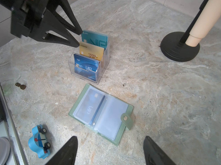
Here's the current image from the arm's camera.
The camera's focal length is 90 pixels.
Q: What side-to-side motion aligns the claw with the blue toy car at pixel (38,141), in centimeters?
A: left by 16.8
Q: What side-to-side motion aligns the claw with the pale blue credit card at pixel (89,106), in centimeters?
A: left by 5.1
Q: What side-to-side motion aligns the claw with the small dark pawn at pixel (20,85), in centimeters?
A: left by 29.5
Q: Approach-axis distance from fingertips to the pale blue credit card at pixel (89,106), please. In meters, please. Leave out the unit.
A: 0.156
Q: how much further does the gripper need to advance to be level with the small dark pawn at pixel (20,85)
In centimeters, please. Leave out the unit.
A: 23.1
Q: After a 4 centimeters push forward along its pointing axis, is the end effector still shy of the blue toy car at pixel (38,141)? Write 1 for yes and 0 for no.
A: 1
